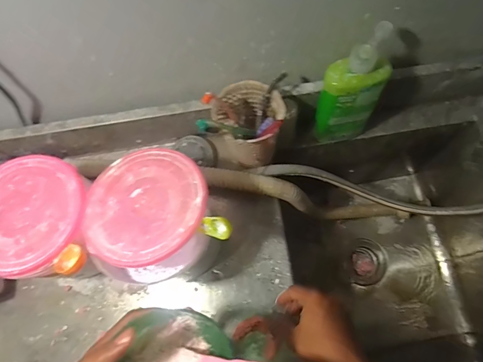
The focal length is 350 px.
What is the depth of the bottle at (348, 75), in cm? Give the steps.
Endpoints: (384, 21), (323, 142)
Physical span ≈ 21.5 cm
Span in the image = √((384 - 323)² + (142 - 21)²) = 136 px
Distance from the camera = focal length · physical span / span in the image = 350 · 21.5 / 136 = 55.3 cm
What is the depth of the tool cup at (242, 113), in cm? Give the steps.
Endpoints: (248, 79), (248, 168)
Physical span ≈ 14.5 cm
Span in the image = 168 - 79 = 89 px
Distance from the camera = focal length · physical span / span in the image = 350 · 14.5 / 89 = 57.0 cm
